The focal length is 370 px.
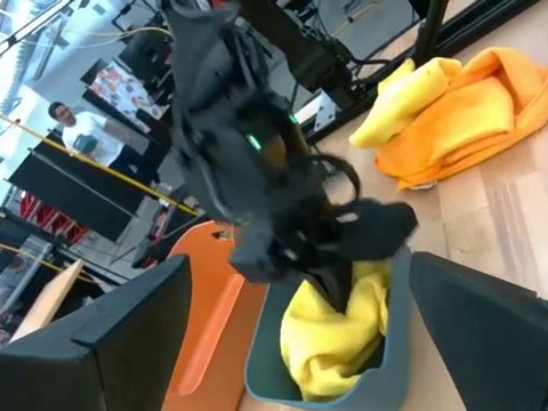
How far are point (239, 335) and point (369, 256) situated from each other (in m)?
0.269

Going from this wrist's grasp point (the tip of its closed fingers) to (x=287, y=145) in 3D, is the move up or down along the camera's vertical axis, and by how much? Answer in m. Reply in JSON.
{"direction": "up", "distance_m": 0.067}

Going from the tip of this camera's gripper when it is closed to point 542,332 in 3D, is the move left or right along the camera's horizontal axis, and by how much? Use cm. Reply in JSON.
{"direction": "right", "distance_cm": 3.7}

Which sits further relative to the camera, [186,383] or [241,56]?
[186,383]

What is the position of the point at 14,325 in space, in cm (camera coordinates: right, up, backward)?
(-186.2, -86.4, -257.7)

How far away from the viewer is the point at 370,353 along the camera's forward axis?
347mm

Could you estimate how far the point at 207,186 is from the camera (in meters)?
0.254

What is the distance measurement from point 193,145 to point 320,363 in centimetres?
21.8

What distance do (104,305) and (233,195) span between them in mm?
182

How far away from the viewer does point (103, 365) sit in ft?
0.199

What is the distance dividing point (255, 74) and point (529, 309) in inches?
9.95

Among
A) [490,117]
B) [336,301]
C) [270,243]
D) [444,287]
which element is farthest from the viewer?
[490,117]

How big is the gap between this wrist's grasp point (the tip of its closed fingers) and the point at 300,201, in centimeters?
19.1

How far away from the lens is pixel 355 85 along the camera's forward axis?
2.207 ft

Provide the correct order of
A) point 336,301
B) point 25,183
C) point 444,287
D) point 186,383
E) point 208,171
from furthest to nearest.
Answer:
point 25,183 > point 186,383 > point 336,301 > point 208,171 > point 444,287

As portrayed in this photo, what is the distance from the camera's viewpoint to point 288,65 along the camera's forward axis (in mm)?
626

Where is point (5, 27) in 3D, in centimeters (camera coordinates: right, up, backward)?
(-296.3, 195.6, -399.3)

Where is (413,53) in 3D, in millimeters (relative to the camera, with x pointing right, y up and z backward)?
(222, 242, -594)

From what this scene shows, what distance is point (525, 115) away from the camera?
391 millimetres

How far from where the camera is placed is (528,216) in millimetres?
342

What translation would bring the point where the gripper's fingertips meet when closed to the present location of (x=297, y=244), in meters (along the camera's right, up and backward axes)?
(0.011, -0.012, -0.192)

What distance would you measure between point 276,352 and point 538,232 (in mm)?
275

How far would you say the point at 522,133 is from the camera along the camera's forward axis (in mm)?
389

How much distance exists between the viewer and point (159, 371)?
83 mm

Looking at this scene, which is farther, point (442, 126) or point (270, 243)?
point (442, 126)

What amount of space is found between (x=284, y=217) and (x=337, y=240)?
5.5cm

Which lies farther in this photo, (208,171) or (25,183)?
(25,183)
